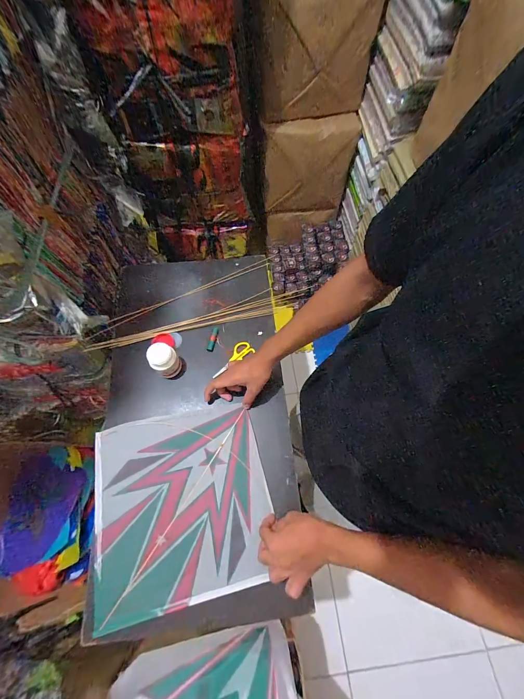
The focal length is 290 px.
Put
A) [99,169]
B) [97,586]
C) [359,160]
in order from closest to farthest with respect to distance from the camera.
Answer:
[97,586] < [99,169] < [359,160]

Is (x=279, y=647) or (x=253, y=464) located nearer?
(x=253, y=464)

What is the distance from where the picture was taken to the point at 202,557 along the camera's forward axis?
0.538 m

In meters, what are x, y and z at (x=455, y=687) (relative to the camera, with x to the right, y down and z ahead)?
(0.678, 1.182, 1.018)

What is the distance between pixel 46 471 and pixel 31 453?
85 millimetres

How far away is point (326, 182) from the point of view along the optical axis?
1311mm

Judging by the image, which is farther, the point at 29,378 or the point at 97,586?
the point at 29,378

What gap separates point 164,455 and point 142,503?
0.093 meters

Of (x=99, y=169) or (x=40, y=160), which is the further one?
(x=99, y=169)

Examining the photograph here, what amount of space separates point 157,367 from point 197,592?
41.6 centimetres

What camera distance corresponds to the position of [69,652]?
0.797 m

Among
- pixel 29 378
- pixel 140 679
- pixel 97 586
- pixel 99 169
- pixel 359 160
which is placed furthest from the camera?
pixel 359 160

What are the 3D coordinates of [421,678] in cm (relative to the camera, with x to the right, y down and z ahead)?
(56.2, 116.2, 102.6)

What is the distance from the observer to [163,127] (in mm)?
954

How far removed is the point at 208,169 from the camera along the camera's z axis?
3.488ft

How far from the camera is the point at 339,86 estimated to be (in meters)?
1.025

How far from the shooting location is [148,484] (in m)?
0.580

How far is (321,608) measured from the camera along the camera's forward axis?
1129 mm

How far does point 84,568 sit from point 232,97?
65.09 inches

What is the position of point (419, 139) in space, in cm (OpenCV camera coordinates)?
(45.2, -60.3, 83.5)

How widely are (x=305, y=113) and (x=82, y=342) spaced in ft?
3.696

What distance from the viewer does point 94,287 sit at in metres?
0.855

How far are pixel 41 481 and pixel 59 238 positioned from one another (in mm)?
877
